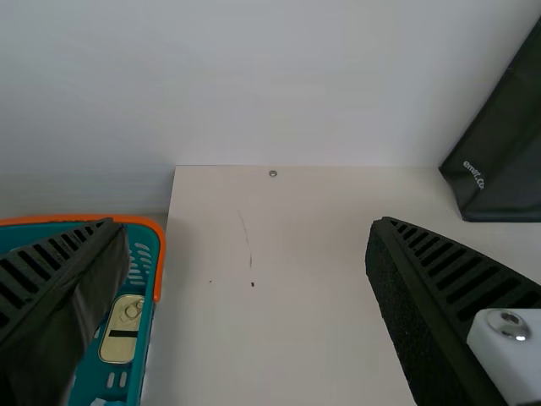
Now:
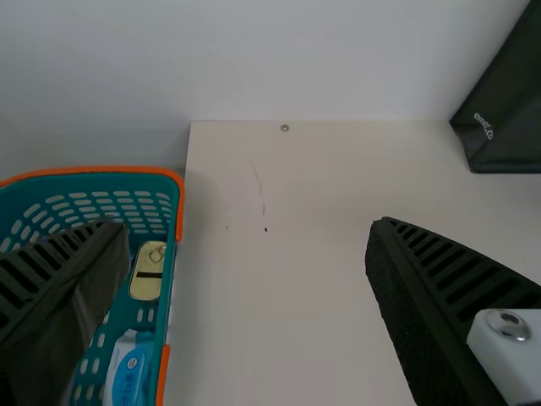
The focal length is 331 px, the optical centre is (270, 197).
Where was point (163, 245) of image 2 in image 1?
[141, 299]
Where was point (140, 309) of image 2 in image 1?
[111, 373]
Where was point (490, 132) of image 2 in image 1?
[481, 180]
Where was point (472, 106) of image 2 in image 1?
[462, 154]
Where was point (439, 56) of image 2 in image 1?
[428, 105]
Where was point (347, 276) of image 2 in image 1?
[340, 336]
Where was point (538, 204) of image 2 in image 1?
[533, 254]
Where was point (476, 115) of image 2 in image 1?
[465, 163]
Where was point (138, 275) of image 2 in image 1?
[110, 334]
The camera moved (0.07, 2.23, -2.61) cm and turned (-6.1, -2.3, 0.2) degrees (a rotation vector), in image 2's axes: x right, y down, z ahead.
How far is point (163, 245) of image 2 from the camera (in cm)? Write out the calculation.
In image 1: (141, 299)
Lens distortion: small
Corrected for the turn = (141, 299) rotated by (6.1, 2.3, -0.2) degrees = (160, 261)
Shift in y = 261 - 245 = 16 px
Pixels from centre = 261 - 197 = 64 px
Depth = (focal length * move down - pixels from centre * move ahead) / shift = (331 * 2.23 - 64 * (-2.61)) / 16 = (738.13 - (-167.04)) / 16 = 905.17 / 16 = 56.6 cm
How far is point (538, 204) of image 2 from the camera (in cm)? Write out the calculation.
In image 1: (533, 254)
Lens distortion: small
Corrected for the turn = (533, 254) rotated by (6.1, 2.3, -0.2) degrees = (552, 219)
Shift in y = 219 - 204 = 15 px
Pixels from centre = 219 - 197 = 22 px
Depth = (focal length * move down - pixels from centre * move ahead) / shift = (331 * 2.23 - 22 * (-2.61)) / 15 = (738.13 - (-57.42)) / 15 = 795.55 / 15 = 53.0 cm
